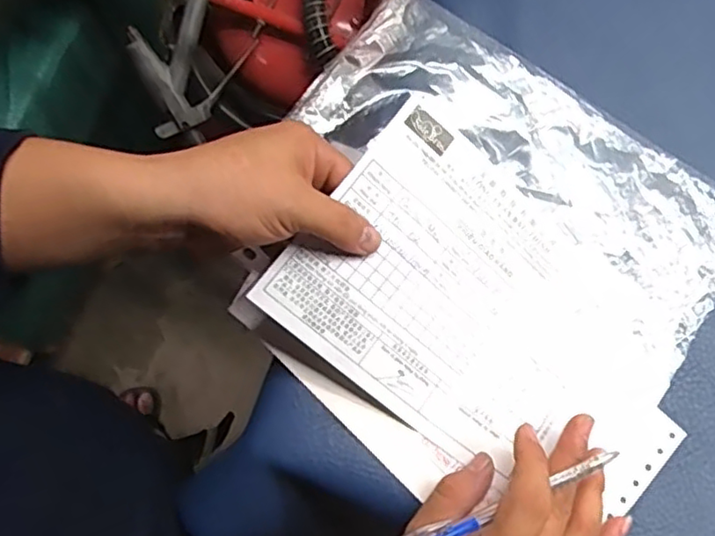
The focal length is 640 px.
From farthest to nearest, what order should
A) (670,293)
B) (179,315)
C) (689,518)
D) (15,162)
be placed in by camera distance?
(179,315) > (670,293) > (689,518) > (15,162)

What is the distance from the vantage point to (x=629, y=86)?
46.8 centimetres

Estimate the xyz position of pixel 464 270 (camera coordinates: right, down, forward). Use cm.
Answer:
(6.5, 0.1, 38.7)

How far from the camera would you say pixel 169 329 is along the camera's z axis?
1.297 metres

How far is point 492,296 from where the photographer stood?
38.9 centimetres

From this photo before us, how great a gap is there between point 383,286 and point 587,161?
0.565 feet

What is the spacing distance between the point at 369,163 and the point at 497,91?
13.4 cm

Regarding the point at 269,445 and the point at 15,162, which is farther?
the point at 269,445

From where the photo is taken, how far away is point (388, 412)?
0.377 meters

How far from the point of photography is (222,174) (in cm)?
31.9

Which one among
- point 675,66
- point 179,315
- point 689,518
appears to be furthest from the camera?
point 179,315

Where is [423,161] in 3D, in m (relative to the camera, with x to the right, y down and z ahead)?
(0.039, -0.063, 0.377)

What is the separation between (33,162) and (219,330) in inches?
39.06

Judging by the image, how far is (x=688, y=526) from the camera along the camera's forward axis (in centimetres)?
36.3

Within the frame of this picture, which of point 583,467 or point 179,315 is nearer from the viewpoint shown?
point 583,467

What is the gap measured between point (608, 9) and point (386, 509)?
39.9cm

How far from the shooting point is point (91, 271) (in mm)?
1270

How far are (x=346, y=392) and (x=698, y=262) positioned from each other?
24.4cm

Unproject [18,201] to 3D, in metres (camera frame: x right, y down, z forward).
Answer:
(-0.156, -0.031, 0.309)

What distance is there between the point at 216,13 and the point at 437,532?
0.697 m

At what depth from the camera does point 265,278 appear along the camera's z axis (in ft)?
1.187

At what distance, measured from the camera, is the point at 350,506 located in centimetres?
37.8

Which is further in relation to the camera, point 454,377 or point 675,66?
point 675,66
